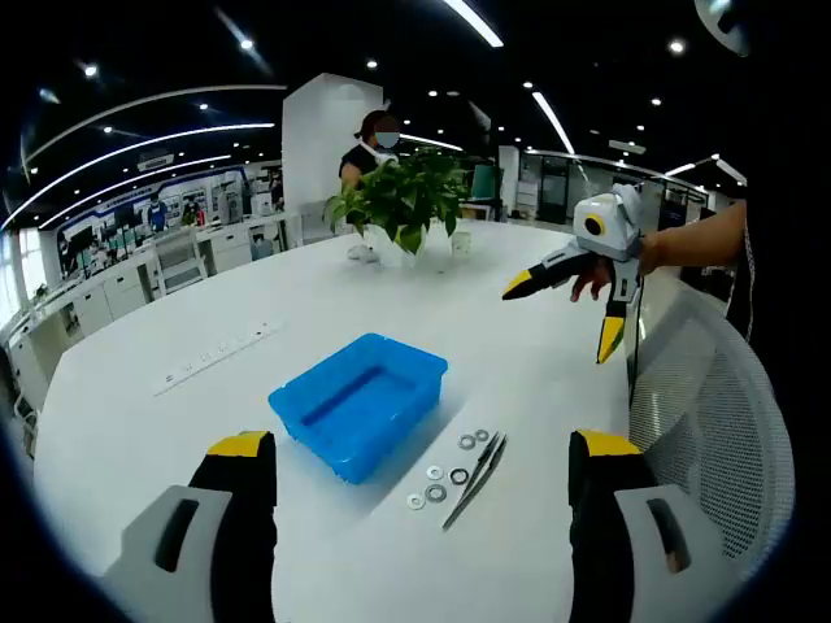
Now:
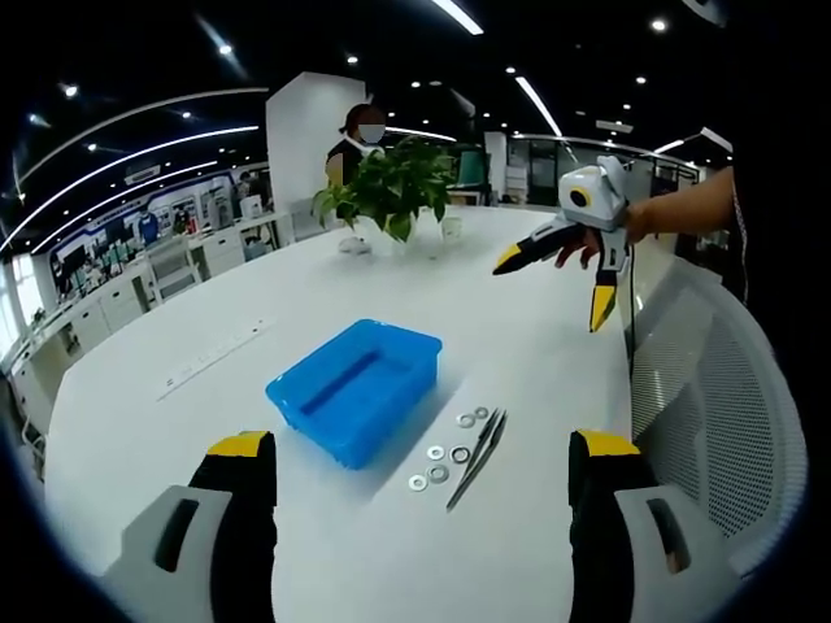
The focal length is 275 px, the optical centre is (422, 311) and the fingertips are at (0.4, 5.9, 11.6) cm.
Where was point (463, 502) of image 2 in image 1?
[459, 521]
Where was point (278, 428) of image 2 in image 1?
[278, 433]
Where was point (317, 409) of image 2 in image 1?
[318, 421]
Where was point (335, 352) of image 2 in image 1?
[339, 364]
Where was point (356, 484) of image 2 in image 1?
[355, 499]
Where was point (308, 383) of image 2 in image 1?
[311, 394]
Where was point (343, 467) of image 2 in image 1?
[342, 481]
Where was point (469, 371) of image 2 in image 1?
[471, 393]
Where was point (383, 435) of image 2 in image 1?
[384, 452]
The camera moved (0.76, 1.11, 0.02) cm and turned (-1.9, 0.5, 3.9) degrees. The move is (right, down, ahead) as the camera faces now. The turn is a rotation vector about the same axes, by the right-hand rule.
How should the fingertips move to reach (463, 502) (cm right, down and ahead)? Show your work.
In image 1: (459, 521)
Lens distortion: too large to triangulate
Depth by eye ≈ 18.6 cm
Right of the camera ≈ 3.4 cm
Down from the camera ≈ 15.8 cm
Offset = (right, down, depth) − fingertips = (3.4, 15.8, 18.6) − (0.4, 5.9, 11.6) = (3.0, 9.9, 7.0) cm
Would the fingertips close on that exact spot? no
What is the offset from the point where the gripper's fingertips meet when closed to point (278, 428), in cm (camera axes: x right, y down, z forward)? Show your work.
In image 1: (278, 433)
Lens distortion: too large to triangulate
Depth by eye ≈ 25.7 cm
Right of the camera ≈ -16.1 cm
Down from the camera ≈ 13.1 cm
Offset = (right, down, depth) − fingertips = (-16.1, 13.1, 25.7) − (0.4, 5.9, 11.6) = (-16.5, 7.2, 14.1) cm
Would the fingertips close on that exact spot? no
